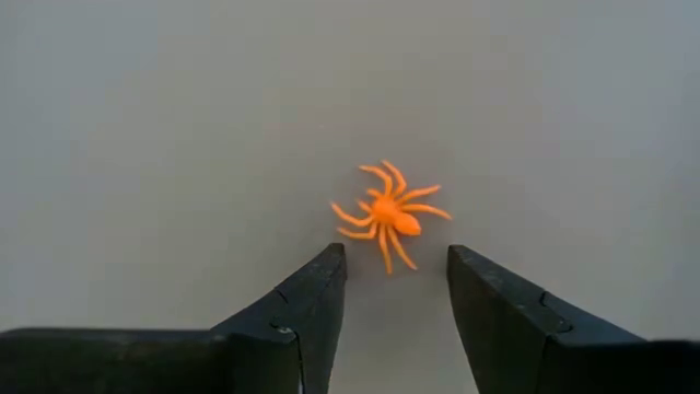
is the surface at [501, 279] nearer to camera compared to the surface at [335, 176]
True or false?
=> true
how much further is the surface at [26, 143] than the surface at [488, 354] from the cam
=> 2.2 cm
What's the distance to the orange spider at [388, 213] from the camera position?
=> 10.3 cm
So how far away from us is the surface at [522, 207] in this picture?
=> 10.6 cm
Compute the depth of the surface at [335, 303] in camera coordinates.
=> 8.5 cm
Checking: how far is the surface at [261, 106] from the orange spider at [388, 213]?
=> 4.9 cm
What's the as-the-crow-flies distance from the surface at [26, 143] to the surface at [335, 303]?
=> 9.8 cm
